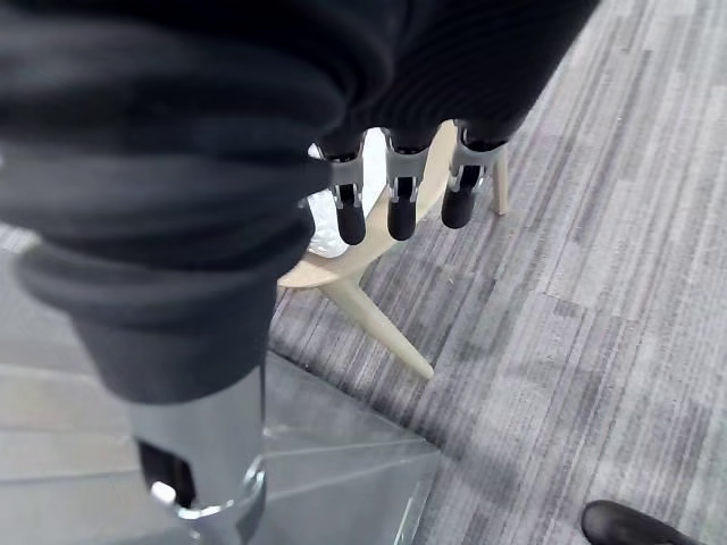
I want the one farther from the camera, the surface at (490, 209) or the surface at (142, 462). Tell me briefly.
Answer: The surface at (490, 209) is deeper.
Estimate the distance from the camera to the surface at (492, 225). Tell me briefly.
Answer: I'd say 672 millimetres.
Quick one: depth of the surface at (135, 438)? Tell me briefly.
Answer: Looks like 71 millimetres.
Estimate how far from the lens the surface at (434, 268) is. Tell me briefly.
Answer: The camera is 685 millimetres from the surface at (434, 268).
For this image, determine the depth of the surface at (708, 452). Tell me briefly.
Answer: The depth is 453 millimetres.
